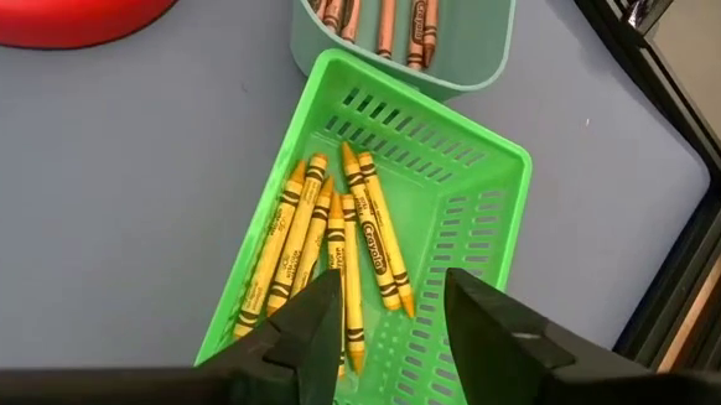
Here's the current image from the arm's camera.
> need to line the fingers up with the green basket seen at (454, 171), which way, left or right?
Right.
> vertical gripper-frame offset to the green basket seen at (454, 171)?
0.6 cm up.
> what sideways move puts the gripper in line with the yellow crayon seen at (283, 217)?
4.7 cm to the left.
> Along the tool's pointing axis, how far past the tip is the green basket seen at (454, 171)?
Around 11.7 cm.
